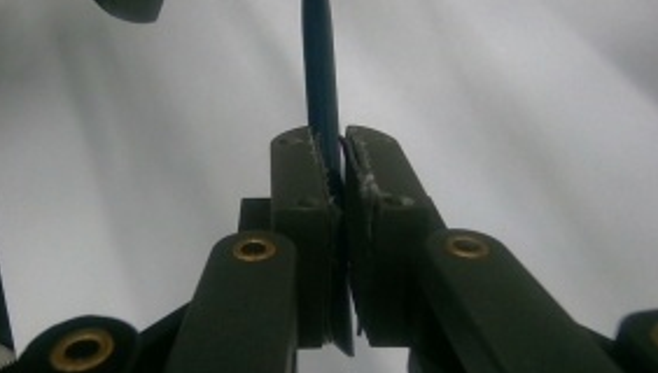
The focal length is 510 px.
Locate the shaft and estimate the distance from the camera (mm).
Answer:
(320, 57), 114 mm

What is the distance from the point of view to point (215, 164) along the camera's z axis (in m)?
0.24

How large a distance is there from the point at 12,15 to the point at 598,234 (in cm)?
36.9

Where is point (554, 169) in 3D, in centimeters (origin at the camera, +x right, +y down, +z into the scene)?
(8.5, -0.7, 19.8)

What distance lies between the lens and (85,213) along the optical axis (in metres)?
0.25

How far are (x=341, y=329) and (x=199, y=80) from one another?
199 mm

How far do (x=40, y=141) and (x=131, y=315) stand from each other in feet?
0.42

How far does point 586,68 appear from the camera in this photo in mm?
211

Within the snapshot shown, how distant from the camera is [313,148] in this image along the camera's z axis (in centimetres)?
9.8

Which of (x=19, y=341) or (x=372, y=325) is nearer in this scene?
(x=372, y=325)

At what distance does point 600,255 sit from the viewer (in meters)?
0.18

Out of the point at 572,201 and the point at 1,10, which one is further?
the point at 1,10

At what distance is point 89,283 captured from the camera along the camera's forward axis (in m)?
0.23

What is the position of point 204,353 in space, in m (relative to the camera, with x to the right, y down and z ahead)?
(-0.014, 0.018, 0.055)

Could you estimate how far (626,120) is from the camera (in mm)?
199

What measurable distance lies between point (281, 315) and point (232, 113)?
201 mm

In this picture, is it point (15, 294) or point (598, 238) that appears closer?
point (598, 238)

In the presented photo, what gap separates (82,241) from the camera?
0.799 ft
